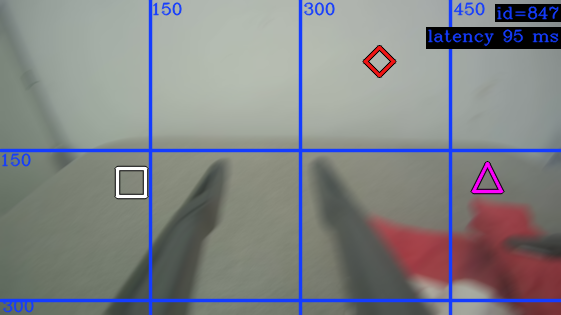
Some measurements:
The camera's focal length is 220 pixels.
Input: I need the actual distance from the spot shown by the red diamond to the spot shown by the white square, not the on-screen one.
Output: 68.4cm.
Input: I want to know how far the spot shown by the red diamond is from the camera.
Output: 63.0cm.
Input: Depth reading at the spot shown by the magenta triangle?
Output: 40.3cm.
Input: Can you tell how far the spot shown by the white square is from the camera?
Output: 34.9cm.
